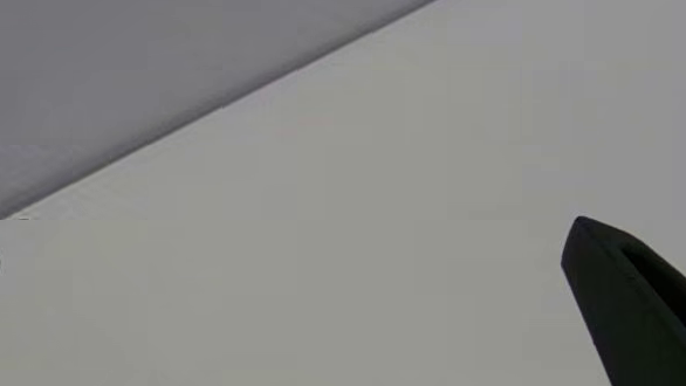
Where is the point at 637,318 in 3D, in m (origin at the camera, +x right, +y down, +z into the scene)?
(0.039, 0.017, 0.105)

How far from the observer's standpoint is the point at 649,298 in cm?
10.4

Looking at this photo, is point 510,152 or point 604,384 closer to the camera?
point 604,384

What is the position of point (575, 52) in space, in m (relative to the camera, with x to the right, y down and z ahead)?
(0.131, -0.079, 0.468)

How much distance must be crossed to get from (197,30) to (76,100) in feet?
0.235

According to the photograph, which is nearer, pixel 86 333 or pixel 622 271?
pixel 622 271

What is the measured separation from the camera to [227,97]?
0.440 meters

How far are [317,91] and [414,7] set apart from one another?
0.093 metres

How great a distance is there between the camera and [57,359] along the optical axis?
335 millimetres

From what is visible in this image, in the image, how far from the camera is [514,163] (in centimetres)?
41.5

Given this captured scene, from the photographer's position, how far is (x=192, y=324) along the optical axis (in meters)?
0.350

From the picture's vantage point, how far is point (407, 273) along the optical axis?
0.371 m

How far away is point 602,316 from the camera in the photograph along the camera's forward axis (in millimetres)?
115

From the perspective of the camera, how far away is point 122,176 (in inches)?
15.91

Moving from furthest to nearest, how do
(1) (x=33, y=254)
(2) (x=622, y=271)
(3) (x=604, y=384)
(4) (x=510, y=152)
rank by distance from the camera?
1. (4) (x=510, y=152)
2. (1) (x=33, y=254)
3. (3) (x=604, y=384)
4. (2) (x=622, y=271)

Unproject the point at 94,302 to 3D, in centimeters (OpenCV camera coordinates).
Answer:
(-12.2, 5.3, 35.5)

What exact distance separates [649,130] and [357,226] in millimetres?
166

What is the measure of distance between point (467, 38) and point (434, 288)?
178mm

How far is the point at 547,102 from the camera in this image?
44.3cm

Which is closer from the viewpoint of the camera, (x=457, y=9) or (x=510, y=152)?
(x=510, y=152)

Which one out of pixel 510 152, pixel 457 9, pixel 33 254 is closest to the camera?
pixel 33 254

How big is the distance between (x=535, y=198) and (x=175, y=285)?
7.35 inches

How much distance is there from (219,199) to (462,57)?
171 mm
